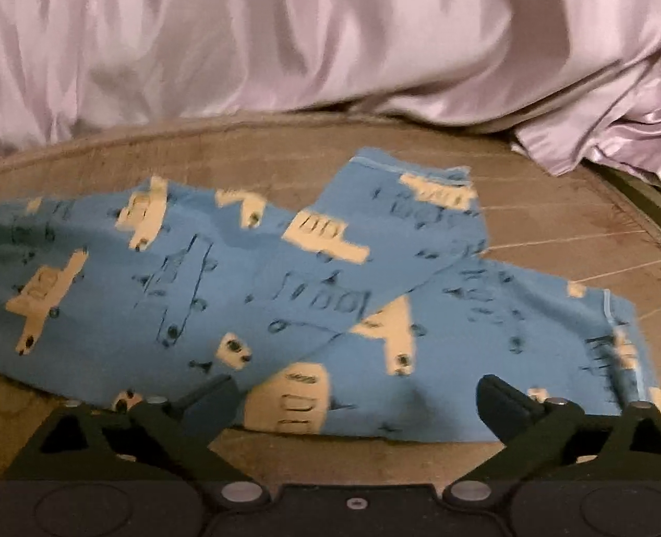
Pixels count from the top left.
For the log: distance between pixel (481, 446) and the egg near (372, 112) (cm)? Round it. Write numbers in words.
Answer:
No egg in this image
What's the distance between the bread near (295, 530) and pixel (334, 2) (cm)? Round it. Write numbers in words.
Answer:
No bread in this image
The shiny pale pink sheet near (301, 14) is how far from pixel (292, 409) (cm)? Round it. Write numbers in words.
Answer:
Forty-seven centimetres
